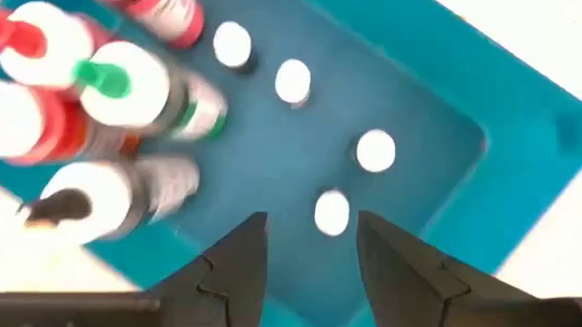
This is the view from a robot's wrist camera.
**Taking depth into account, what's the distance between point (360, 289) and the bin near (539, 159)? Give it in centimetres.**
Roughly 11.8 centimetres

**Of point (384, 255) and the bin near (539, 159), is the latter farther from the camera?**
Yes

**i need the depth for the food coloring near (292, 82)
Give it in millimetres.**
Roughly 166 millimetres

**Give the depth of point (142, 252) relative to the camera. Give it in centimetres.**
Roughly 17.9 centimetres

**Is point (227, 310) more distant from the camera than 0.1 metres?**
No

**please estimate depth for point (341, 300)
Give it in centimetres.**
Roughly 21.2 centimetres

